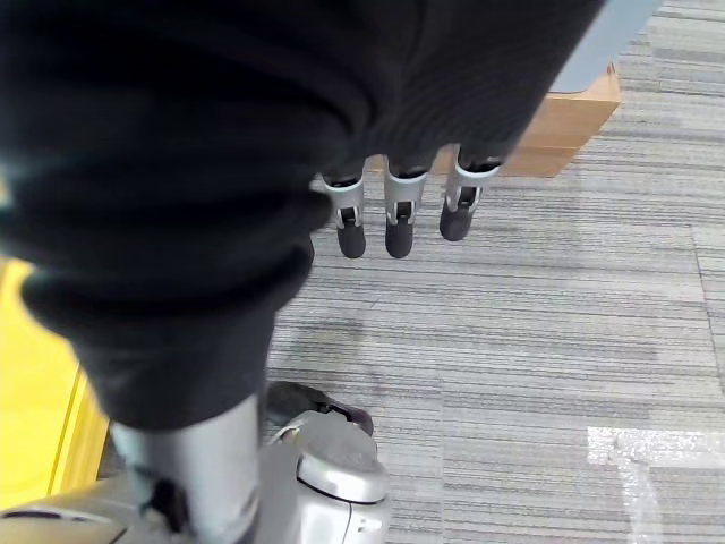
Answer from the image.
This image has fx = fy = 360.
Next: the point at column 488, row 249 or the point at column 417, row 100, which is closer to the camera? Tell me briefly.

The point at column 417, row 100, it seems.

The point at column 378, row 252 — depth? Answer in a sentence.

The depth is 71 centimetres.

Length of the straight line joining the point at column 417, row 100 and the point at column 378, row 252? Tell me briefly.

Close to 64 centimetres.

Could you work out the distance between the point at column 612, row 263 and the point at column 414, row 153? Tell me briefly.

Looks like 80 centimetres.

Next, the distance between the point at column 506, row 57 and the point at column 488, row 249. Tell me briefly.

Approximately 70 centimetres.

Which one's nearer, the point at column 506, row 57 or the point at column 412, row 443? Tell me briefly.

Closer: the point at column 506, row 57

